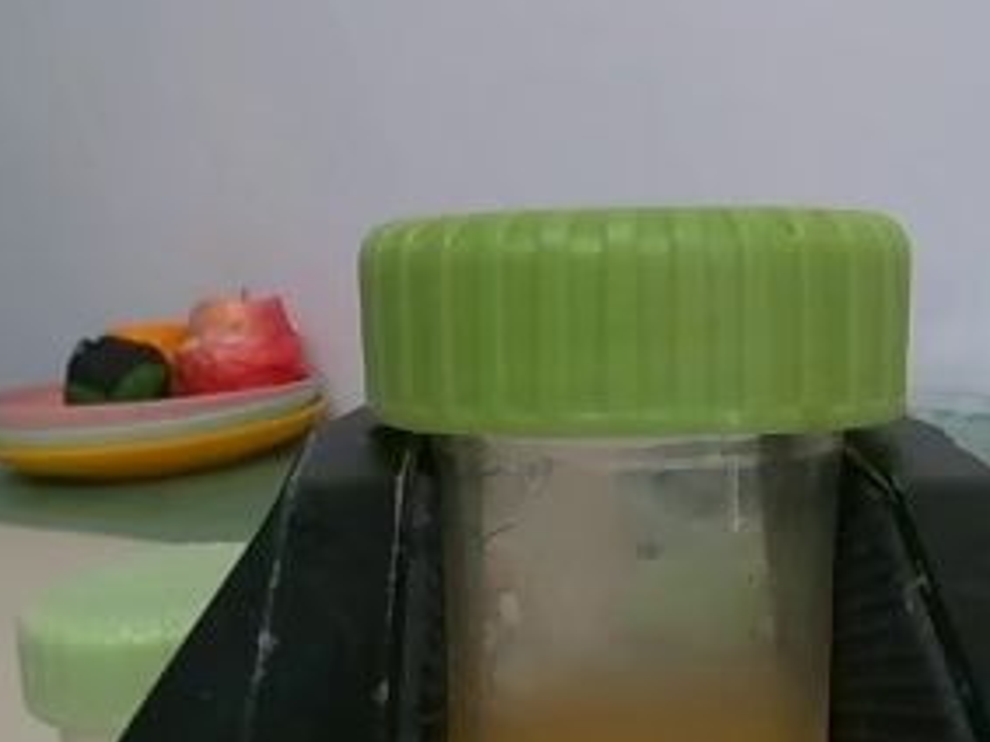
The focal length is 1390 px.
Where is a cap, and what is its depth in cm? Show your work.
Pixel: (662, 320)
Opposite edges: (362, 322), (907, 322)
Size in the image = 907 - 362 = 545 px
Actual size ≈ 3.2 cm
Depth = focal length × actual size / size in the image = 1390 × 3.2 / 545 = 8.2 cm
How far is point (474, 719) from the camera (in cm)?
8.7
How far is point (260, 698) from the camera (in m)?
0.064
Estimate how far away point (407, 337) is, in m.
0.081
